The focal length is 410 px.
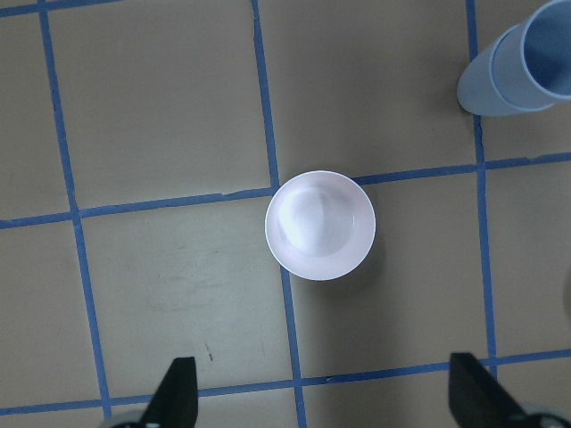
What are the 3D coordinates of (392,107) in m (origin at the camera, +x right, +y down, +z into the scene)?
(0.120, -0.125, 0.476)

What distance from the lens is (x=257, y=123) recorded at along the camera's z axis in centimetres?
48.0

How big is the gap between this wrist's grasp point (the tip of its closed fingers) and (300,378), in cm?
38.0

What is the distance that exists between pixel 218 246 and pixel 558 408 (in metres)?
0.466

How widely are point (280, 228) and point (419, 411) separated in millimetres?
288

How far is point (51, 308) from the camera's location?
1.661ft

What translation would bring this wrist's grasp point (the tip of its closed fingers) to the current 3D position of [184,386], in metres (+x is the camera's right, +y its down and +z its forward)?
(-0.045, -0.004, -0.031)

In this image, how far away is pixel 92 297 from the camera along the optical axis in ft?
1.654

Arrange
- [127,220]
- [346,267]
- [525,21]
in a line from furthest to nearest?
[127,220], [346,267], [525,21]

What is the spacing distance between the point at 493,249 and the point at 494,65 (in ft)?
0.733

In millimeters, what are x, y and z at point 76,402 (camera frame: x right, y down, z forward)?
(-266, 235, 519)

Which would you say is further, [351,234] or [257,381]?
[257,381]

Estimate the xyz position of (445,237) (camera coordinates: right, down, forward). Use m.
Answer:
(0.187, 0.026, 0.491)

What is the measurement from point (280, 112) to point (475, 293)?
0.317 meters

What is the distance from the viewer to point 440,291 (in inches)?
19.59

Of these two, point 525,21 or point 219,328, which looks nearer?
point 525,21

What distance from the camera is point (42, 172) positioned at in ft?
1.605

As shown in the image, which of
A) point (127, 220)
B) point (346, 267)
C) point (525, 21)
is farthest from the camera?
point (127, 220)

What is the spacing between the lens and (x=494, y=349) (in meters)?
0.504

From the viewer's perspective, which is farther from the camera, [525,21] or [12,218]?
[12,218]

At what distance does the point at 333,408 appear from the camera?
1.689 feet

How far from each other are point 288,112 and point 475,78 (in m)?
0.197

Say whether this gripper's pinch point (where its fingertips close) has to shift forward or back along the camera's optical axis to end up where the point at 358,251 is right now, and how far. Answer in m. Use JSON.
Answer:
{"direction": "forward", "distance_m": 0.300}

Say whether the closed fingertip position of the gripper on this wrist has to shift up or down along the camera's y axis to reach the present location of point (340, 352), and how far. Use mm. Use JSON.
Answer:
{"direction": "down", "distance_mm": 111}

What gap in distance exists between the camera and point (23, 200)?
0.493 meters

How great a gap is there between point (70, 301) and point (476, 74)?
1.709 ft

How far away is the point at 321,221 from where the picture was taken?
0.488 m
